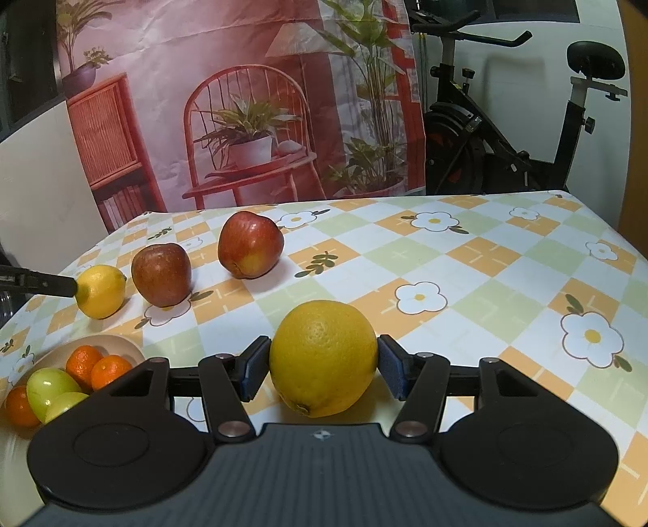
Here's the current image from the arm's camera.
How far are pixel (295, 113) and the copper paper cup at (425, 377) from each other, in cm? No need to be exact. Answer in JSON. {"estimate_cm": null}
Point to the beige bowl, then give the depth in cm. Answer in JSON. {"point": [122, 345], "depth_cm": 19}
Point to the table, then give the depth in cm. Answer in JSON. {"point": [486, 264], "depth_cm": 24}
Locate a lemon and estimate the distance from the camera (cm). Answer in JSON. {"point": [101, 290], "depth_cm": 25}
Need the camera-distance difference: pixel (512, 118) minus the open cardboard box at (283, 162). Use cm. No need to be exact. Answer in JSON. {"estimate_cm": null}
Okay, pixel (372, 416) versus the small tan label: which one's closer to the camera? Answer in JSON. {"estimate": null}
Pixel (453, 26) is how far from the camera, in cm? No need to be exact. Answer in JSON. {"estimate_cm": 67}
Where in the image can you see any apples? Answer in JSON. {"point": [162, 274]}
